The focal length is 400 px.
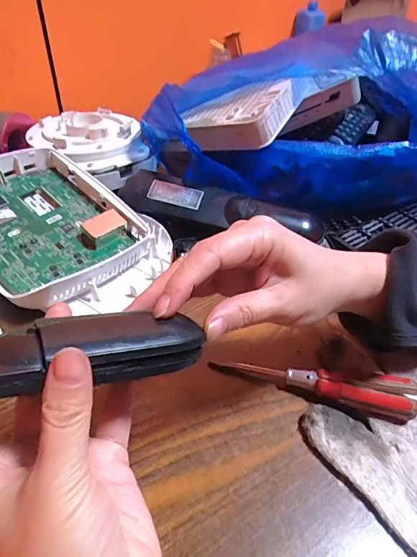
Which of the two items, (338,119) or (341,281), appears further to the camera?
(338,119)

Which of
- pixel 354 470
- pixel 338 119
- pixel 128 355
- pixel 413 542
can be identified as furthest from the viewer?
pixel 338 119

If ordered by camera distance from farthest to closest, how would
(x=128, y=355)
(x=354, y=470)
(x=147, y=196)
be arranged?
1. (x=147, y=196)
2. (x=354, y=470)
3. (x=128, y=355)

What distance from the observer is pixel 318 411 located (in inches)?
10.60

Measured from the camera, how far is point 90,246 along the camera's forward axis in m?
0.374

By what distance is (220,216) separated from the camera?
15.39 inches

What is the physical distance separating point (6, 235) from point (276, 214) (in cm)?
25.3

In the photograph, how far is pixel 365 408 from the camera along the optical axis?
0.269m

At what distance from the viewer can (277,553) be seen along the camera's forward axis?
0.215 m

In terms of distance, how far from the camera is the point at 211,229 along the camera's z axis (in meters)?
0.390

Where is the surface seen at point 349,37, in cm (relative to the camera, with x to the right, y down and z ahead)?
(15.7, -26.9, 45.3)

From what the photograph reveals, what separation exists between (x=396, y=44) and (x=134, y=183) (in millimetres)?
318

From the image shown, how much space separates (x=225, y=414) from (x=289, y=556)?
0.088 meters

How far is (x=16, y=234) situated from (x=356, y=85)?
38.1cm

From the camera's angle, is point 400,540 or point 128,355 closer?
point 128,355

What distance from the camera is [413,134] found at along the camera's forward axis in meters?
0.487

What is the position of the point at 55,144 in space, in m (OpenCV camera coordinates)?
(-0.170, -0.149, 0.450)

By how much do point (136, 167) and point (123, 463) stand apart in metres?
0.353

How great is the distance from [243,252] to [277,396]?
131 mm

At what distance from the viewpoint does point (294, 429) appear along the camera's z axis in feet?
0.881

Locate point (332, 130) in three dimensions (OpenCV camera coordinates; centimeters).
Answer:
(15.8, -18.9, 51.7)

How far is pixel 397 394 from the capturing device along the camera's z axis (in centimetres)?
26.5
